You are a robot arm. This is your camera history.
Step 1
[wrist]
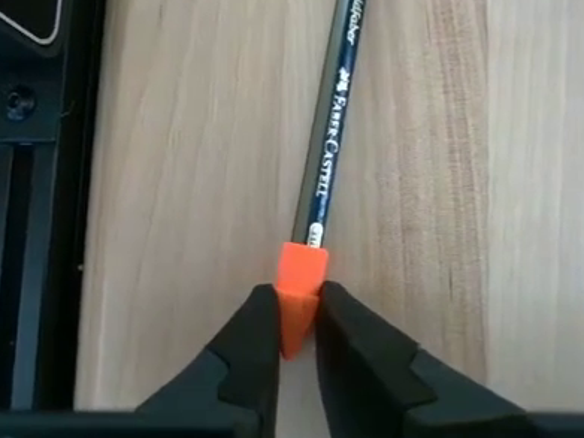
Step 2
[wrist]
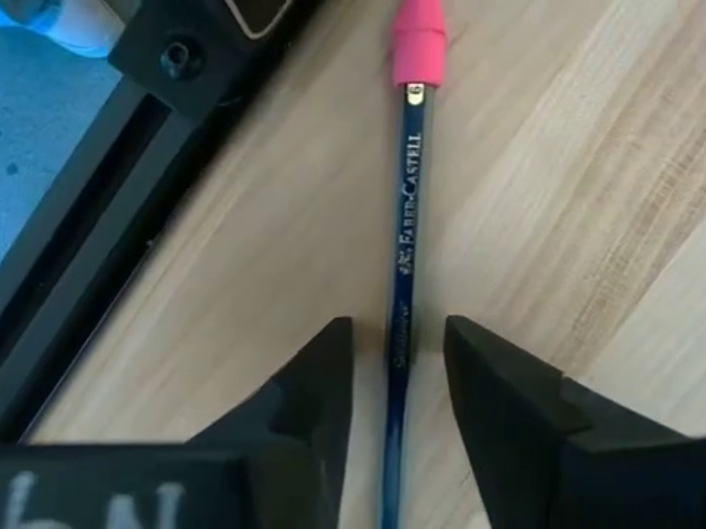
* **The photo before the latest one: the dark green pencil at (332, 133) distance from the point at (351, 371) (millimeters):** 55
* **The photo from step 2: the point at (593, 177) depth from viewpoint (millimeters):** 106
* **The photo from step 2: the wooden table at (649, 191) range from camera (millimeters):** 106
